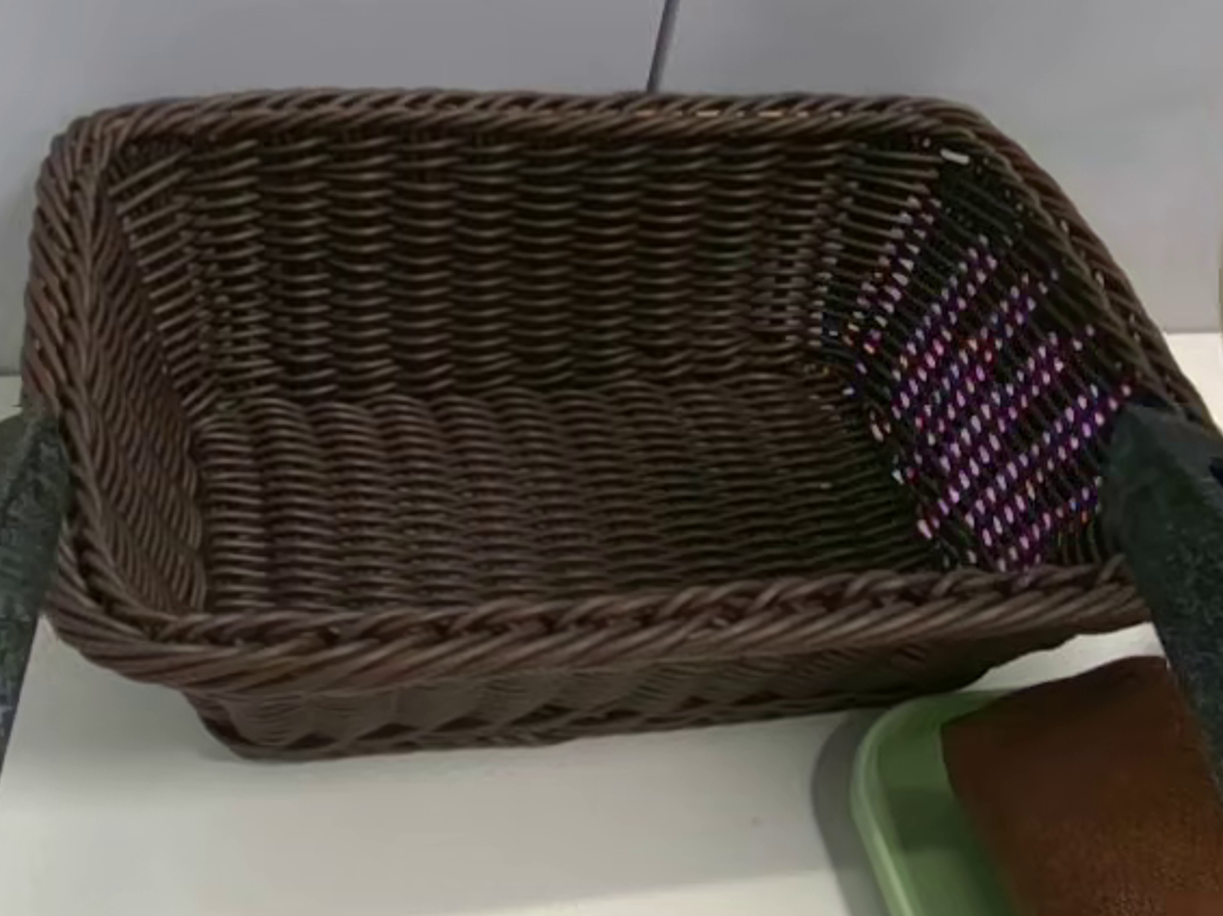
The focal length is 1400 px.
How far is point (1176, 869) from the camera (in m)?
0.322
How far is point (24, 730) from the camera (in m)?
0.385
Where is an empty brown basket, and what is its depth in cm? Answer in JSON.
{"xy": [585, 622], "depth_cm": 30.8}
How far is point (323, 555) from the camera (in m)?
0.421
